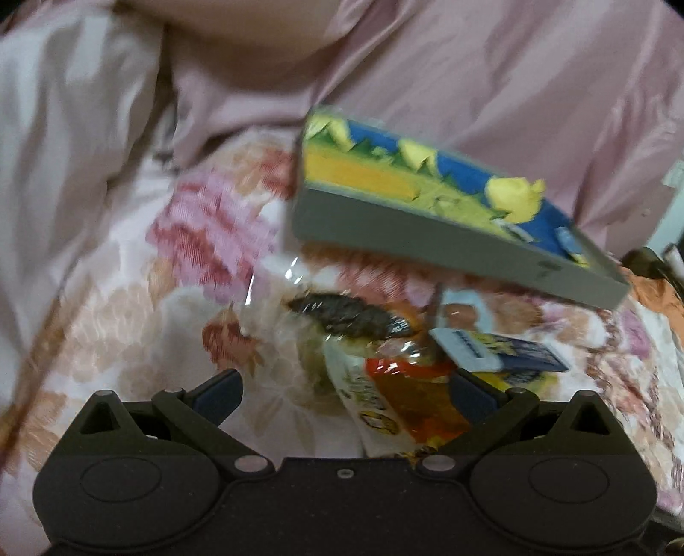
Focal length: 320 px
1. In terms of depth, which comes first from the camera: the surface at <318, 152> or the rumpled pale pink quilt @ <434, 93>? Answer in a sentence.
Checking the surface at <318, 152> against the rumpled pale pink quilt @ <434, 93>, the one with less depth is the surface at <318, 152>.
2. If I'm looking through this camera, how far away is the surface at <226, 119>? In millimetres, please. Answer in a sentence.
The surface at <226, 119> has a depth from the camera of 272 mm.
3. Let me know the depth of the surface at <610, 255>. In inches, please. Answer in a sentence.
The surface at <610, 255> lies at roughly 28.4 in from the camera.
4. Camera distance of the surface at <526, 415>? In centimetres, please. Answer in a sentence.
Looking through the camera, the surface at <526, 415> is about 7.5 cm away.
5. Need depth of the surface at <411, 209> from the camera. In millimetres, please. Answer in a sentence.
Relative to the camera, the surface at <411, 209> sits at a depth of 169 mm.
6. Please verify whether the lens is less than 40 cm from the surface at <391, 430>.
Yes
